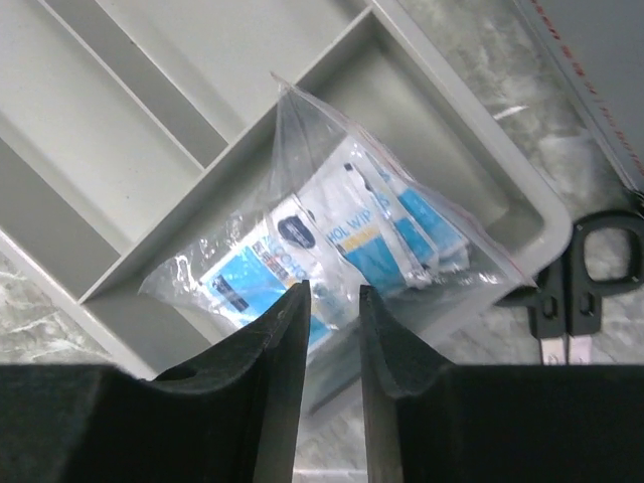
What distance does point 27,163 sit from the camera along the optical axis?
0.178 meters

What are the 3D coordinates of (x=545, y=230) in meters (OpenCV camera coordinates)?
(0.065, -0.003, 0.123)

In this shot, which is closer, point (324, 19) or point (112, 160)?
point (324, 19)

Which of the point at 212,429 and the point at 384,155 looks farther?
the point at 384,155

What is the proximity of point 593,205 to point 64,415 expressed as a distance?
0.557 feet

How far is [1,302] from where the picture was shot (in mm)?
199

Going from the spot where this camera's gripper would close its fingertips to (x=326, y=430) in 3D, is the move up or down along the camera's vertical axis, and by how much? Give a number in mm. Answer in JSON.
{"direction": "down", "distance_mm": 65}

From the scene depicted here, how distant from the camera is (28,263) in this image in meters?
0.150

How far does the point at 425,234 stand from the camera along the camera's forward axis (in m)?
0.136

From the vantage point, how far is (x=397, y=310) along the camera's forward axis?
0.479 feet

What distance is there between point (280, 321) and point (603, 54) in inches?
4.22

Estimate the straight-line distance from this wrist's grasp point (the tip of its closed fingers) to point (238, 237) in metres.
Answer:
0.039

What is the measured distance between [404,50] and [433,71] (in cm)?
1.0

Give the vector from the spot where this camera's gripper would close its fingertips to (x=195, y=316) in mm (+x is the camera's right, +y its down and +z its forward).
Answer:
(-56, 13, 35)

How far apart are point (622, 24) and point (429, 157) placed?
0.070 m

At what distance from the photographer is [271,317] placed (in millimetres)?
111

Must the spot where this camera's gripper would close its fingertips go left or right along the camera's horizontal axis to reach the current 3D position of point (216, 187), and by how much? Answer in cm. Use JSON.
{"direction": "left", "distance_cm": 3.9}

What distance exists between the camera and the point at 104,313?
0.157 m

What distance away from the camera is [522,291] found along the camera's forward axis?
0.531 feet

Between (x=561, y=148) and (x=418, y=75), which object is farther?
(x=561, y=148)

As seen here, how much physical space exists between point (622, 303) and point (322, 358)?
4.60 inches

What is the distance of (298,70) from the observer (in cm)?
15.3

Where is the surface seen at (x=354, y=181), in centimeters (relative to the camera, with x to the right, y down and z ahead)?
(1.0, -1.9, 13.7)

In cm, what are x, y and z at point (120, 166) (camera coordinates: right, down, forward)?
(-7.8, -2.9, 17.3)

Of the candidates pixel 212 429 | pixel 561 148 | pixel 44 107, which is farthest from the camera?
pixel 44 107

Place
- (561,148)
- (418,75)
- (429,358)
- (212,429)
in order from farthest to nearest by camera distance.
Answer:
(561,148)
(418,75)
(429,358)
(212,429)

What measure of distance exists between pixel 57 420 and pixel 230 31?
0.148 m
